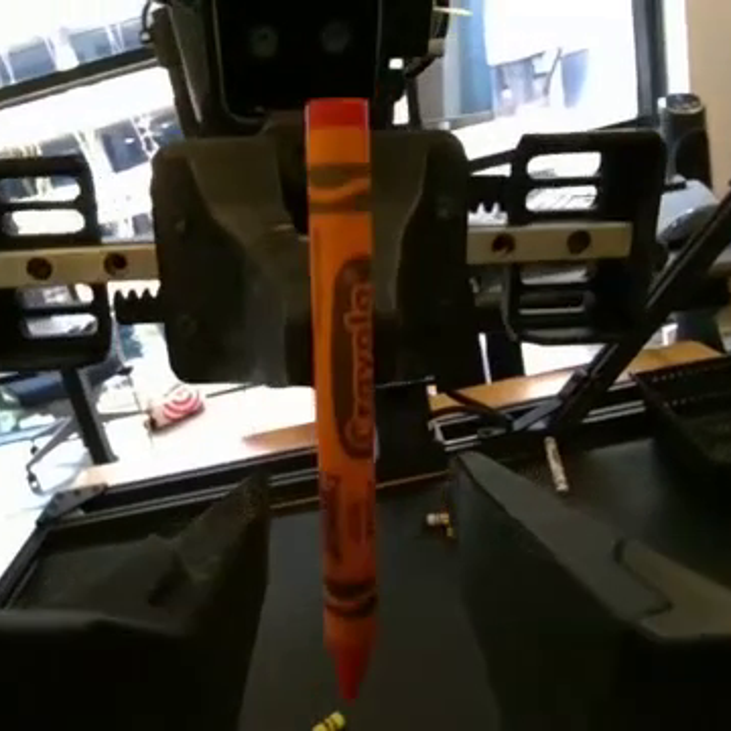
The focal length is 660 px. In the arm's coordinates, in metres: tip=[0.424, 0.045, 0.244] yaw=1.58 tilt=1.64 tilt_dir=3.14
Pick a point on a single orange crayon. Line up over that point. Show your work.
Single orange crayon: at (338, 407)
Going straight down, the gripper lands at: (345, 486)
Error right in the image ≈ 0.002 m
Error up in the image ≈ -0.009 m (measured in the arm's xy plane; from this camera angle, the point appears above the landing spot)
Image right, in the arm's axes = (cos(yaw), sin(yaw)) = (cos(1.58), sin(1.58)) = (-0.009, 1.000)
Image up, in the arm's axes = (-sin(yaw), cos(yaw)) = (-1.000, -0.009)
Move = error right × image right + error up × image up = 0.002 × (-0.009, 1.000) + (-0.009) × (-1.000, -0.009) = (0.009, 0.002) m
New position = tip + move = (0.424, 0.045) + (0.009, 0.002) = (0.433, 0.047) m
Length of the move = √(0.009² + 0.002²) = 0.009 m
Lined up before the move (within 0.02 m)? 0.009 < 0.02, so yes
